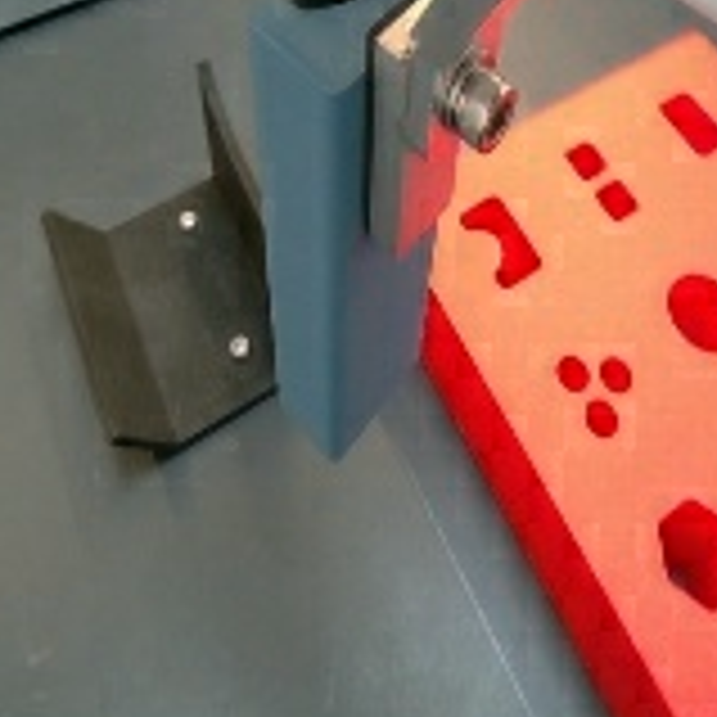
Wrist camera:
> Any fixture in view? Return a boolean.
true
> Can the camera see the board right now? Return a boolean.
true
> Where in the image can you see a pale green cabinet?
pale green cabinet not visible
